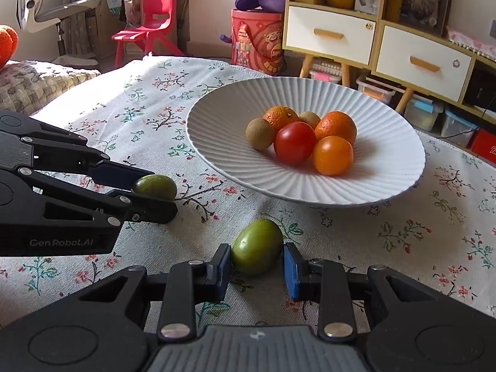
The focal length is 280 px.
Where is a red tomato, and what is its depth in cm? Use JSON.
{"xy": [294, 142], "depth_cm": 21.8}
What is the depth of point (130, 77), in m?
0.377
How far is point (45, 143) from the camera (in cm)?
13.6
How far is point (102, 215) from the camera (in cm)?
11.7
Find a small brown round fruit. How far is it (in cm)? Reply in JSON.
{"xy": [259, 130], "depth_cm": 22.8}
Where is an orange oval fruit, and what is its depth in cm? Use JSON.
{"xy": [335, 123], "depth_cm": 22.6}
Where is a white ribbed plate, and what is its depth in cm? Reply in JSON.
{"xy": [389, 159], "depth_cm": 21.7}
